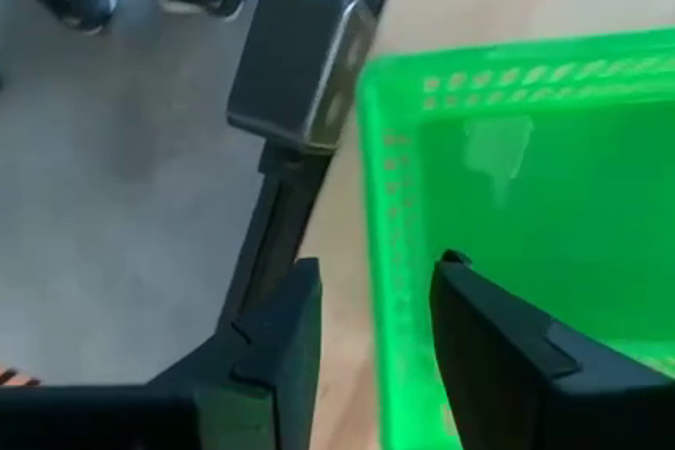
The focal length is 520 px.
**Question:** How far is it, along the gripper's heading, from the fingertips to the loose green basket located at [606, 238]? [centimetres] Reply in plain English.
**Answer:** The gripper's remaining advance to be level with the loose green basket located at [606, 238] is 6.5 centimetres.

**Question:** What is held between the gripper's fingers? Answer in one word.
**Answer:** Nothing

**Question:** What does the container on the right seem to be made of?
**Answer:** It seems to be made of plastic.

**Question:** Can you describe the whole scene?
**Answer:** Two dark gripper fingers reach in from the bottom of the view, next to a bright green container with small holes along its sides, which rests on a light tan surface. To the left are a black piece of equipment and a grey floor, with what look like dark shoes at the top edge.

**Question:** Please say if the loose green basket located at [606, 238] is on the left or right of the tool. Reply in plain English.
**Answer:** Relative to my fingers, the loose green basket located at [606, 238] is on my right.

